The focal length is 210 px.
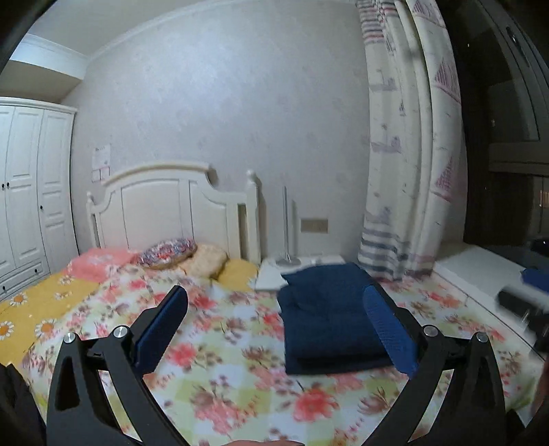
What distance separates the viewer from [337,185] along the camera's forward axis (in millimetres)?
1273

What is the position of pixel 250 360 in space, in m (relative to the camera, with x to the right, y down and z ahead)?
(-0.049, 0.262, 0.352)

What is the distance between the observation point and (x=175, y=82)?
1157mm

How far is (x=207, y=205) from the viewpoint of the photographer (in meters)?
1.30

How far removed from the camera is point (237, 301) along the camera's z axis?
1.977 ft

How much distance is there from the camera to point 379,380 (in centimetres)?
26.7

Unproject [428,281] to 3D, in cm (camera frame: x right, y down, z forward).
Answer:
(55.6, 20.0, 61.1)

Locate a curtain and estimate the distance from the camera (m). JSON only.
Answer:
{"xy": [408, 171], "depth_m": 0.775}

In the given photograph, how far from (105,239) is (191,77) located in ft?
4.97

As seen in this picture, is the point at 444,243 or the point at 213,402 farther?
the point at 444,243

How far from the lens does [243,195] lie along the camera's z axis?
49.57 inches

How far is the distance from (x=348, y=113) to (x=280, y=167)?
1.887 ft

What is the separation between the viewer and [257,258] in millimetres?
1336

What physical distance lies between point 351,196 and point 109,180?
184.3cm

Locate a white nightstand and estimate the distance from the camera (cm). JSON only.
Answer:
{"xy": [271, 277], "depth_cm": 109.6}

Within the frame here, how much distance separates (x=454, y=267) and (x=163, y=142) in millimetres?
1769

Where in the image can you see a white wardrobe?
(27, 191)

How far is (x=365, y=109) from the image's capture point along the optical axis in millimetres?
1141

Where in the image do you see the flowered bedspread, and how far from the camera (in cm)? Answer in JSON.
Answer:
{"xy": [219, 345], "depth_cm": 40.2}

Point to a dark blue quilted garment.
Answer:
(325, 315)

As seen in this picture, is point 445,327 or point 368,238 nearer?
point 445,327

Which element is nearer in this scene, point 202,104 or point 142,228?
point 202,104

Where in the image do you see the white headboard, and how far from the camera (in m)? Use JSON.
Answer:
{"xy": [171, 209], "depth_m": 1.328}
